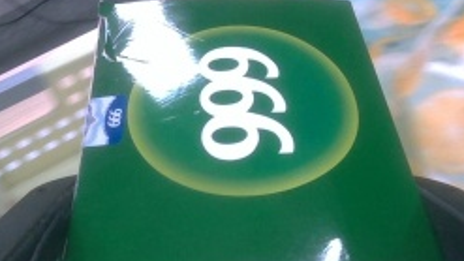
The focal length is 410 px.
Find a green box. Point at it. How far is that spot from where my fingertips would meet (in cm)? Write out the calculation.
Where the fingertips would meet: pixel (236, 199), depth ≈ 11.4 cm
Green box: pixel (252, 243), depth ≈ 7.1 cm
Forward = object depth - fingertip depth = 7.1 - 11.4 = -4.3 cm
Right of the fingertips ≈ -0.1 cm
Down from the fingertips ≈ 0.5 cm
Distance = √(forward² + right² + down²) = √((-4.3)² + (-0.1)² + 0.5²) = 4.3 cm
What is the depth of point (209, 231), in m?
0.072
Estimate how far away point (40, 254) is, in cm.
7.0
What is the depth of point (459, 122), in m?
0.322
